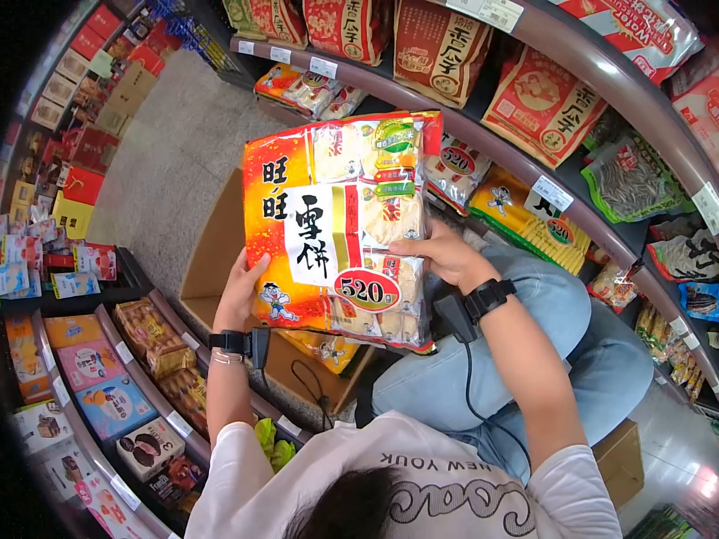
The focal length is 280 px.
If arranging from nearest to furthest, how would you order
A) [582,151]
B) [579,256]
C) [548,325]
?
[548,325], [582,151], [579,256]

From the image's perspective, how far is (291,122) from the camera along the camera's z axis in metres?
0.93

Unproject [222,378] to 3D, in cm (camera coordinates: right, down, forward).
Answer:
(-21.5, 16.3, 36.4)

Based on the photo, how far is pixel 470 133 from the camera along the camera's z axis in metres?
0.44

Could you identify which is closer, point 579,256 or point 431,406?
point 431,406

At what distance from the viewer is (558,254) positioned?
61.4cm

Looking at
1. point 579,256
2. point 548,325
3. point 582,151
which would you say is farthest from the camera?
point 579,256

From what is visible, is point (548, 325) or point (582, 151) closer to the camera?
point (548, 325)

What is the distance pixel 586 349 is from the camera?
395mm

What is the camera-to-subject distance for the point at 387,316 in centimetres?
42.0

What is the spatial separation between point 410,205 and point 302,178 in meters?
0.16

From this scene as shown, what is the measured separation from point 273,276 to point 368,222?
0.668 ft

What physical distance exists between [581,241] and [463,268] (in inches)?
22.24

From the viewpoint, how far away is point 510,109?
1.146 feet

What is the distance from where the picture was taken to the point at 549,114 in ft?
1.03

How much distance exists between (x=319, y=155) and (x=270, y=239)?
0.16 m

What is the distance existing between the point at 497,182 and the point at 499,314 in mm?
493

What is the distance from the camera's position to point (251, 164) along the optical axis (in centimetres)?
41.6

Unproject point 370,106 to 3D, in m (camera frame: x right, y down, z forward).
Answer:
(0.015, -0.473, 0.708)

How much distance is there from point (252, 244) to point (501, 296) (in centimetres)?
39.4

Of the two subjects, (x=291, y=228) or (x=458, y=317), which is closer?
(x=458, y=317)

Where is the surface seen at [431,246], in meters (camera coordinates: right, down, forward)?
(0.091, -0.030, 0.347)

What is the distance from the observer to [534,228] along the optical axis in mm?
629
